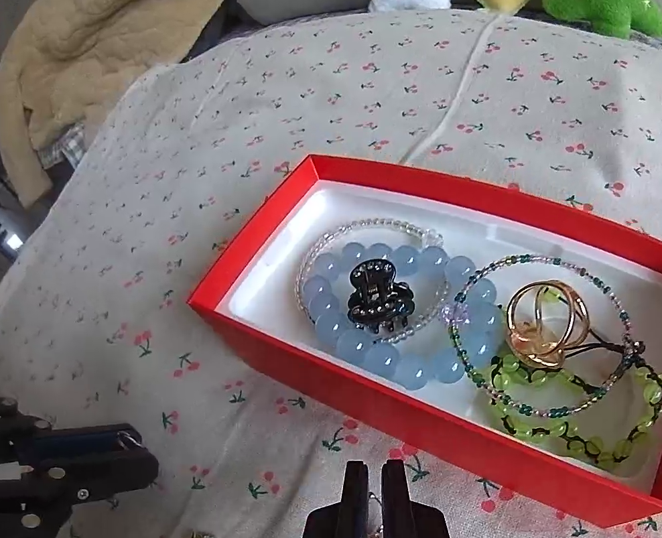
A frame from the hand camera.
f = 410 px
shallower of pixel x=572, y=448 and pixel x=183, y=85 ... pixel x=572, y=448
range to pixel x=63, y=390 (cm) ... 22.0
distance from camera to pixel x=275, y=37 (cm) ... 43.5
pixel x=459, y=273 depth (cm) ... 14.3
